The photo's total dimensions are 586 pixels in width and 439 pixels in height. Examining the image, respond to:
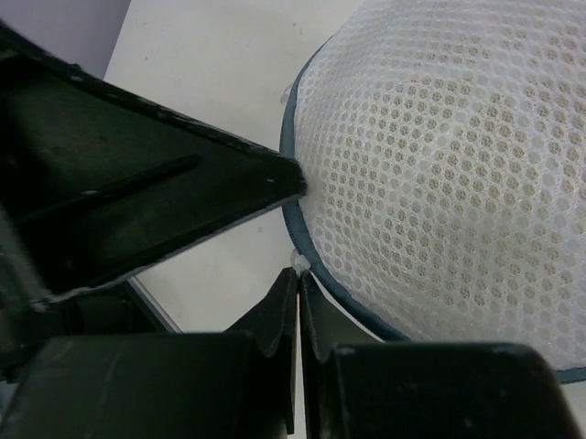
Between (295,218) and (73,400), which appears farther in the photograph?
(295,218)

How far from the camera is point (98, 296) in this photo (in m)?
0.389

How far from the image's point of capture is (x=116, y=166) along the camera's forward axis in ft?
0.341

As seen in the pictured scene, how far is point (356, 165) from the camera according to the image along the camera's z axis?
0.420ft

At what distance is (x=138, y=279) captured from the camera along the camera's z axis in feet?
1.418

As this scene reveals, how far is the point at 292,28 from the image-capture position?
330 mm

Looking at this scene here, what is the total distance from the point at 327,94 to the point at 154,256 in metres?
0.088

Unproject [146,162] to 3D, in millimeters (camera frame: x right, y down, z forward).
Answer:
(-46, -19, 106)

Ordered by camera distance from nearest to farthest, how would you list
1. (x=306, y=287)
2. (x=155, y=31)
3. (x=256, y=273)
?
(x=306, y=287) < (x=256, y=273) < (x=155, y=31)

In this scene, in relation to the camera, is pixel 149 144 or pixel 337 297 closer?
pixel 149 144

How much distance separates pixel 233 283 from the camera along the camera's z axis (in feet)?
1.150

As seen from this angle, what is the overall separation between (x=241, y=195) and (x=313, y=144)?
4.1 cm

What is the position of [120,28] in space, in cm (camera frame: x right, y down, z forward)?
(-25.9, -28.3, 51.2)

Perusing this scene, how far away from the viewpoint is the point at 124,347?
1.35 inches

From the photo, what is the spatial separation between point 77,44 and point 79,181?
51.5 centimetres

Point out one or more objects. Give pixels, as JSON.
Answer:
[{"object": "bra", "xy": [431, 201]}]

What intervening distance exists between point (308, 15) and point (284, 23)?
2.6cm

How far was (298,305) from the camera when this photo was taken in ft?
0.375
